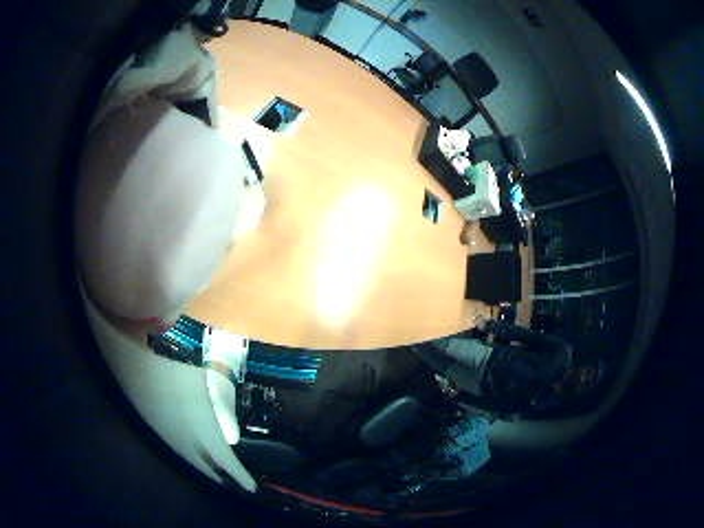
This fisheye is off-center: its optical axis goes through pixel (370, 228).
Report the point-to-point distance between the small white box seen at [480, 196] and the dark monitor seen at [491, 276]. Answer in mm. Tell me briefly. Around 437 mm.
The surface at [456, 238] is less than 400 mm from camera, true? no
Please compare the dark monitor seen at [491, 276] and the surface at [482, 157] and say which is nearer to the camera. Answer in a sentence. The dark monitor seen at [491, 276] is nearer the lens.
